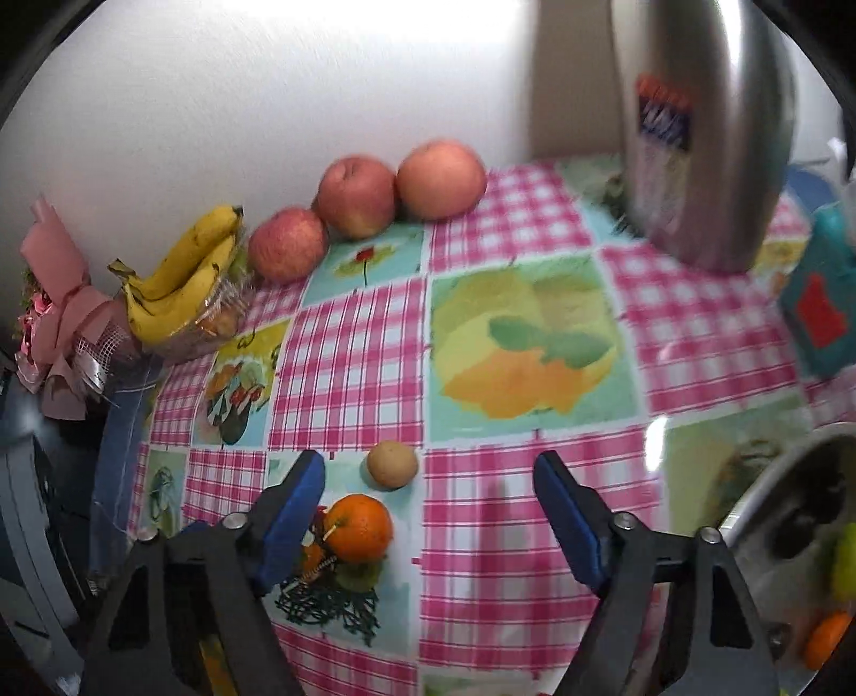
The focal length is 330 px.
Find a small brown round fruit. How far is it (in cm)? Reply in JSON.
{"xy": [392, 464], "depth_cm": 15.6}
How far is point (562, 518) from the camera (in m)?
0.087
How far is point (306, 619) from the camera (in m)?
0.151
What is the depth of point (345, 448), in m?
0.193
